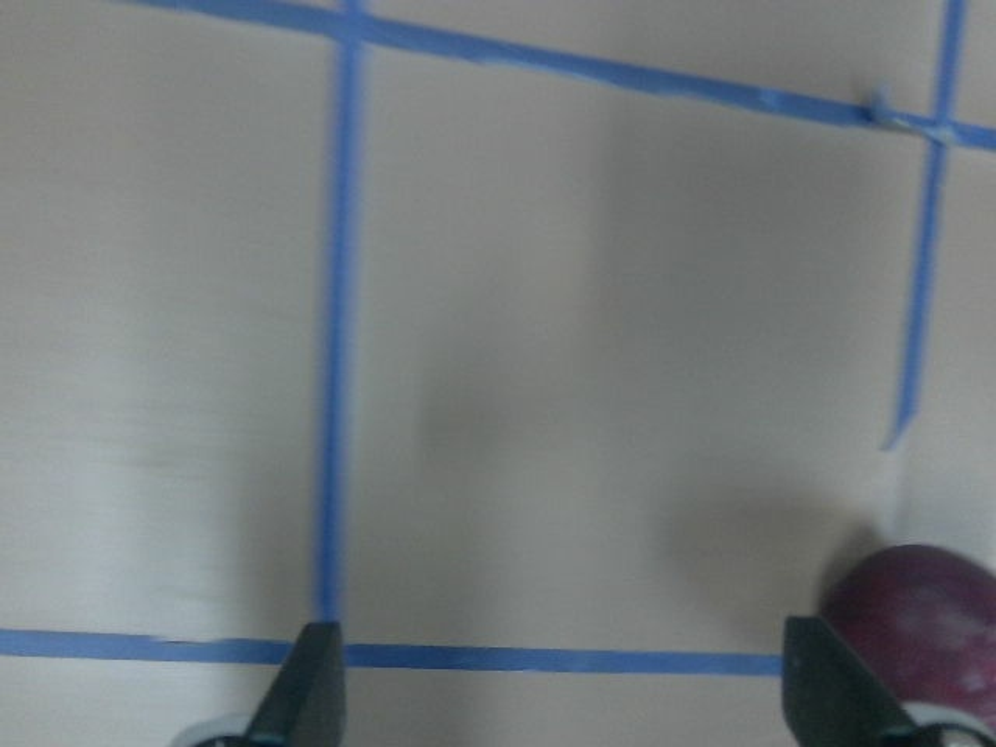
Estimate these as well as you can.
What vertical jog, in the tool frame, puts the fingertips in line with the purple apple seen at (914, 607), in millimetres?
43mm down
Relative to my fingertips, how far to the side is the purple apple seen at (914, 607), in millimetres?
143mm to the right
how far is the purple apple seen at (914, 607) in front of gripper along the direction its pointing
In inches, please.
4.3in
